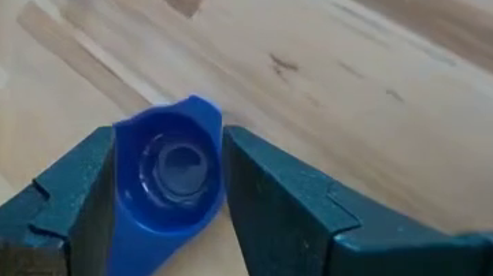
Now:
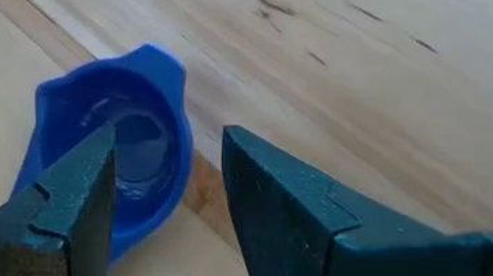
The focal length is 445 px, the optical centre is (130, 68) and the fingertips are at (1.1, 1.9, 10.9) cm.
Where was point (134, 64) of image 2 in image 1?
[184, 110]
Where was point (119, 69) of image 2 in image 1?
[173, 113]
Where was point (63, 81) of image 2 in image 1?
[128, 122]
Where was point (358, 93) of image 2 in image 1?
[347, 128]
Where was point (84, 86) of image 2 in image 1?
[145, 126]
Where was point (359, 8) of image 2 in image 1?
[345, 66]
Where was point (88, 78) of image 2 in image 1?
[148, 120]
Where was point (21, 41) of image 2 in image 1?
[89, 90]
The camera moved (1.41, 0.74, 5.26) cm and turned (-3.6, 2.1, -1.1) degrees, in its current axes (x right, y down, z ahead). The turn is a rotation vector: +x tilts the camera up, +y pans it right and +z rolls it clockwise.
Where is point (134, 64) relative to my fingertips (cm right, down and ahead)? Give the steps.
Same point in image 1: (184, 110)
Lens distortion: small
Without the rotation = (184, 110) rotated by (3.6, -2.1, 1.1) degrees = (167, 83)
Parallax in x = 167 - 134 = 33 px
Pixels from centre = 167 - 130 = 37 px
Depth = (focal length * move right - pixels from centre * move ahead) / parallax = (445 * 1.41 - 37 * 5.26) / 33 = (627.45 - 194.62) / 33 = 432.83 / 33 = 13.1 cm
Right of the camera = (x - centre x) * depth / focal length = (134 - 130) * 13.1 / 445 = 0.1 cm
Down from the camera = (y - centre y) * depth / focal length = (64 - 68) * 13.1 / 445 = -0.1 cm
From the fingertips = (right, down, depth) - fingertips = (0.1, -0.1, 13.1) - (1.1, 1.9, 10.9) = (-1.0, -2.0, 2.2) cm
Between the fingers? no
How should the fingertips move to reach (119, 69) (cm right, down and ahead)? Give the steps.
Same point in image 1: (173, 113)
Lens distortion: small
Without the rotation = (173, 113) rotated by (3.6, -2.1, 1.1) degrees = (156, 85)
Parallax in x = 156 - 119 = 37 px
Pixels from centre = 156 - 130 = 26 px
Depth = (focal length * move right - pixels from centre * move ahead) / parallax = (445 * 1.41 - 26 * 5.26) / 37 = (627.45 - 136.76) / 37 = 490.69 / 37 = 13.3 cm
Right of the camera = (x - centre x) * depth / focal length = (119 - 130) * 13.3 / 445 = -0.3 cm
Down from the camera = (y - centre y) * depth / focal length = (69 - 68) * 13.3 / 445 = 0.0 cm
From the fingertips = (right, down, depth) - fingertips = (-0.3, 0.0, 13.3) - (1.1, 1.9, 10.9) = (-1.4, -1.9, 2.4) cm
Between the fingers? no
